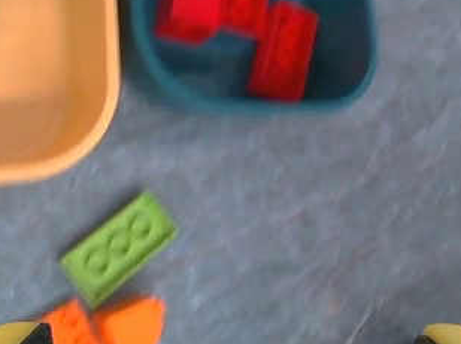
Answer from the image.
(1) Estimate the width of the green plate at [117, 249]: is it above 0.8 in? Format: JSON
Solution: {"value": true}
(2) In which horizontal direction must the green plate at [117, 249] be translated to be centred in the frame? Format: JSON
Solution: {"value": "right"}
